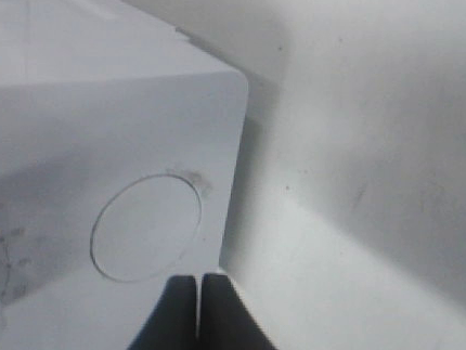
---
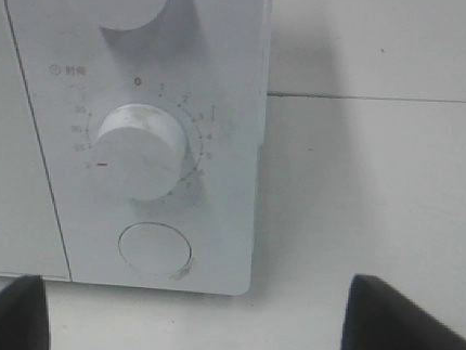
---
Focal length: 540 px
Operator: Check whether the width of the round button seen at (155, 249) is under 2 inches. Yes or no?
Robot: Yes
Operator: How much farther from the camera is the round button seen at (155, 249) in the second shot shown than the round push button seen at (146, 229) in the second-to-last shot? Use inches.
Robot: 4.4 inches
